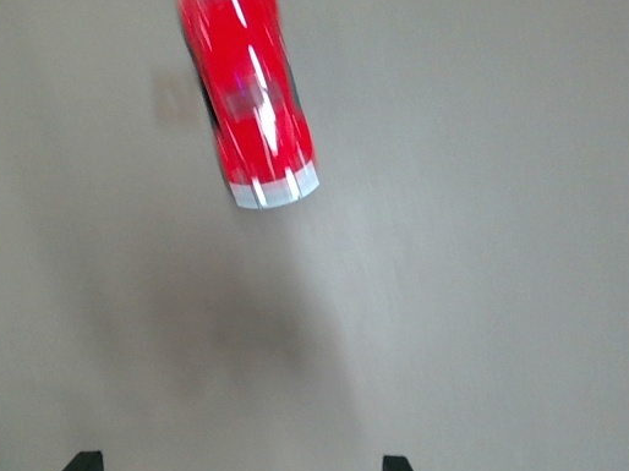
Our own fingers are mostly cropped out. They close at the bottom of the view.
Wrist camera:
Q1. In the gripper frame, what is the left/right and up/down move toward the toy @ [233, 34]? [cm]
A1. Left by 0.9 centimeters and up by 17.0 centimeters.

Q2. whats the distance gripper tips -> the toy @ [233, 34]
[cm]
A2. 18.3 centimeters.

